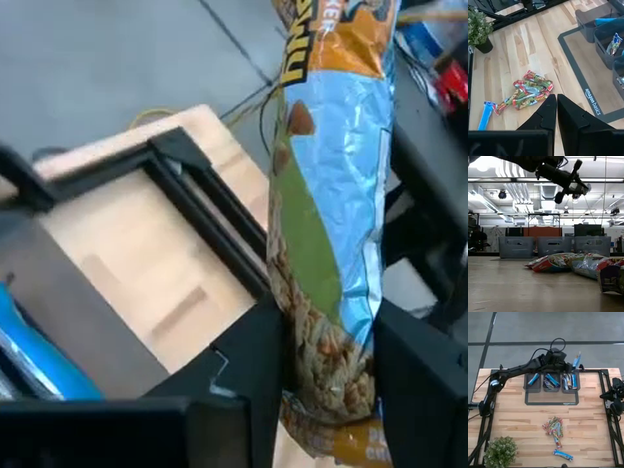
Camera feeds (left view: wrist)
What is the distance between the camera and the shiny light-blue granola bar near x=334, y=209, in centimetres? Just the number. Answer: 8
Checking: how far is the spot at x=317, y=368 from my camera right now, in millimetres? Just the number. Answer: 87
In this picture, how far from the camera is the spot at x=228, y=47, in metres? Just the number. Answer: 2.57
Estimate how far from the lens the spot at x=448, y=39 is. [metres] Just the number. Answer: 0.89
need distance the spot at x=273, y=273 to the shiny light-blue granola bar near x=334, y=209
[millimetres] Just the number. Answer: 21
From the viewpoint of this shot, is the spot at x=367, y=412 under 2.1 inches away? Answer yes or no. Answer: no
